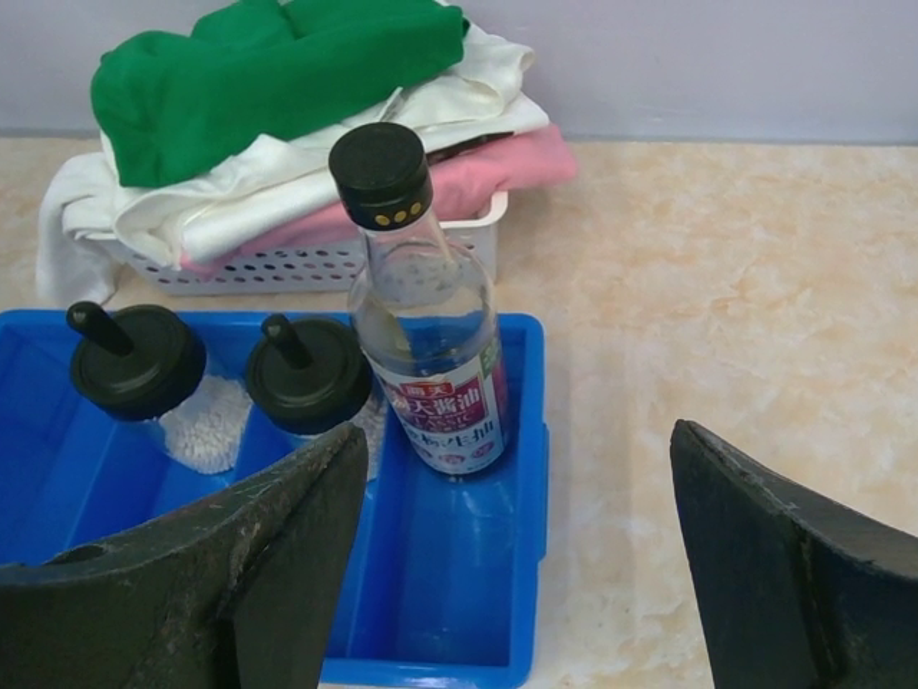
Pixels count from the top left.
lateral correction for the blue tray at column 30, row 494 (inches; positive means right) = -12.9
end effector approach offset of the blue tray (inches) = 4.2
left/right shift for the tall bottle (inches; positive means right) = -1.6
